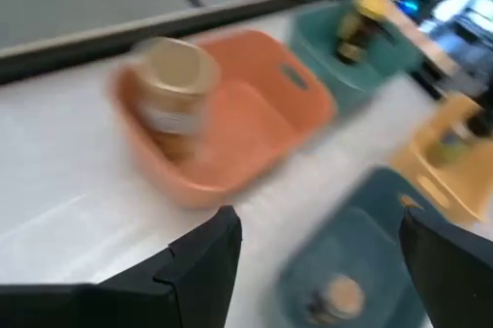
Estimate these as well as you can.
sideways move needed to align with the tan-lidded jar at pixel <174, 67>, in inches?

4.1 inches to the left

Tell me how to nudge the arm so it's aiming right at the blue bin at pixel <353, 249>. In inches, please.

2.4 inches to the right, then 6.1 inches down

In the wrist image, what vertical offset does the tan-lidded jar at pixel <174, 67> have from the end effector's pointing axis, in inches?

1.8 inches up

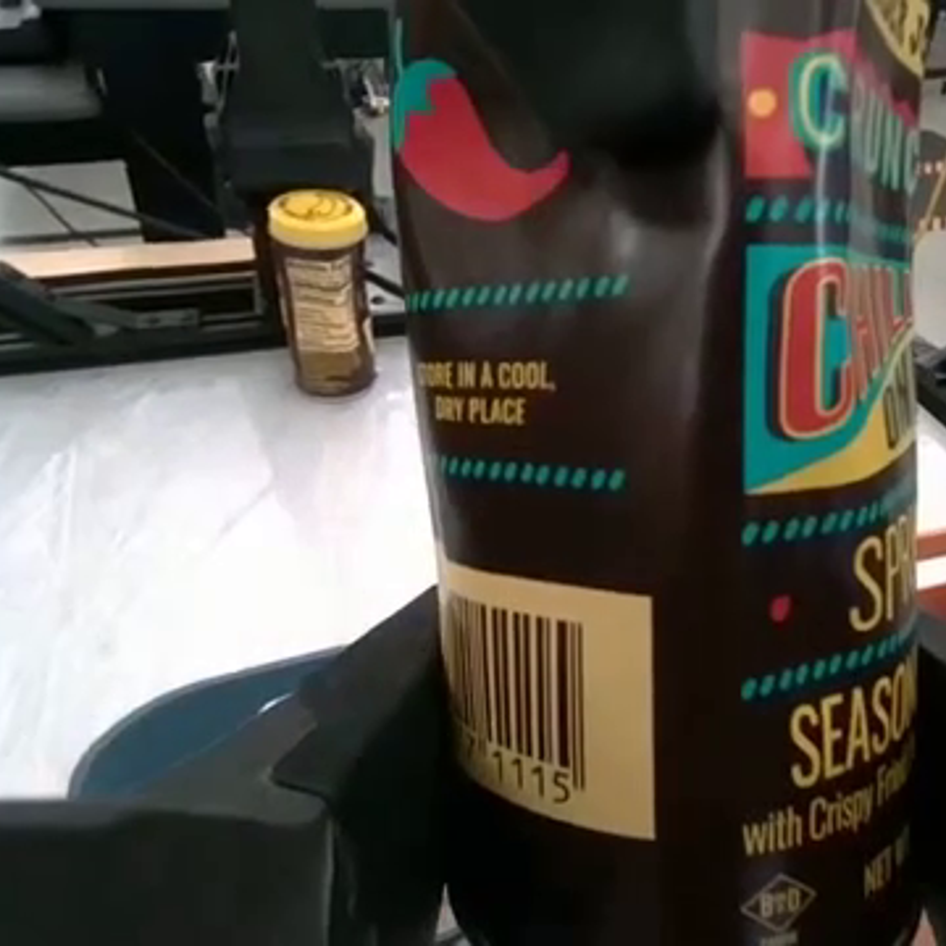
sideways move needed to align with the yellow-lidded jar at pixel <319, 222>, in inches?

6.0 inches to the left

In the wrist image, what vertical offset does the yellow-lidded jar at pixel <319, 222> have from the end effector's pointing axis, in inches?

0.9 inches up

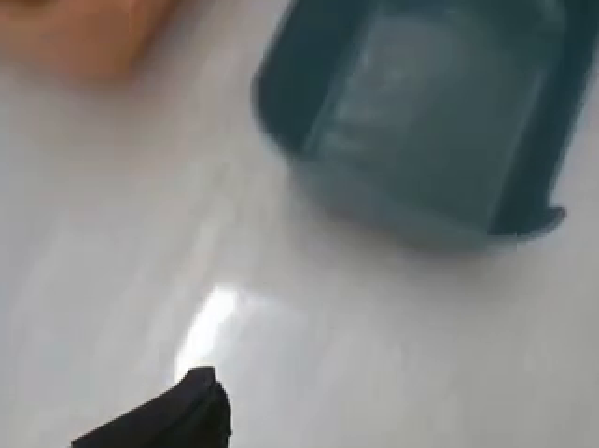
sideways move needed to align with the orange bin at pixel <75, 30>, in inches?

5.6 inches to the left

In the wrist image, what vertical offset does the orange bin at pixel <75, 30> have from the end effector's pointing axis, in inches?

2.9 inches up

